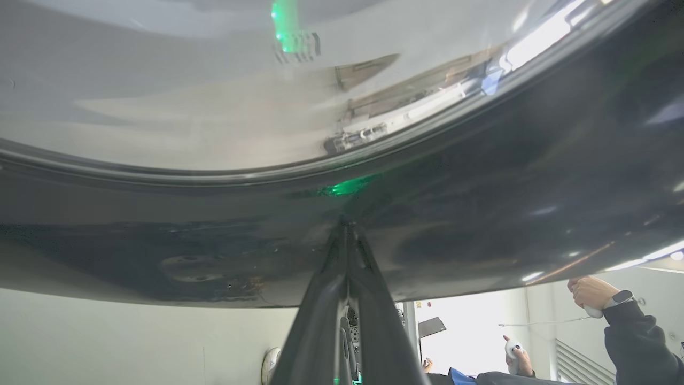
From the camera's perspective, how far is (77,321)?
0.415 meters

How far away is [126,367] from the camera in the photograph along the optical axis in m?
0.478

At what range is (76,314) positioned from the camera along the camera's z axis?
0.416 meters

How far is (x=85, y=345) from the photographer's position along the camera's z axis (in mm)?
419

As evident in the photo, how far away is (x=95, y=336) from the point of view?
440mm

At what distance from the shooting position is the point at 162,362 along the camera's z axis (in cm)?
55.5

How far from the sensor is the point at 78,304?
424 mm

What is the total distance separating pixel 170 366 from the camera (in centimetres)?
57.3

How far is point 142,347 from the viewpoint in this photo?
52.1 cm
